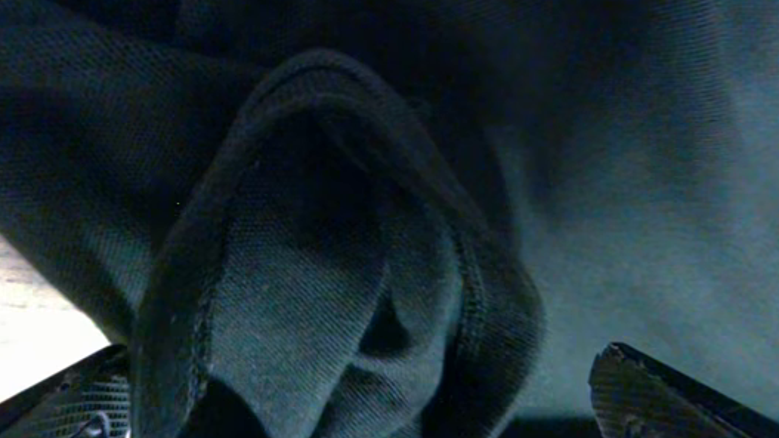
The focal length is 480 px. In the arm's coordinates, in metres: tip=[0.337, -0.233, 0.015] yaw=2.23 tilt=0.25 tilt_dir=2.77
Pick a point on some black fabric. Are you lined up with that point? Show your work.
Black fabric: at (559, 116)
Where the gripper would land: (355, 347)
Error right in the picture ≈ 0.053 m
Error up in the picture ≈ 0.045 m
Picture right, in the arm's axes = (cos(yaw), sin(yaw)) = (cos(2.23), sin(2.23)) = (-0.612, 0.790)
Picture up, in the arm's axes = (-sin(yaw), cos(yaw)) = (-0.790, -0.612)
Move = error right × picture right + error up × picture up = 0.053 × (-0.612, 0.790) + 0.045 × (-0.790, -0.612) = (-0.068, 0.014) m
Target = tip + move = (0.337, -0.233) + (-0.068, 0.014) = (0.269, -0.219) m
Distance to move = √((-0.068)² + 0.014²) = 0.069 m
Lined up (within 0.02 m)? 0.069 ≥ 0.02, so no
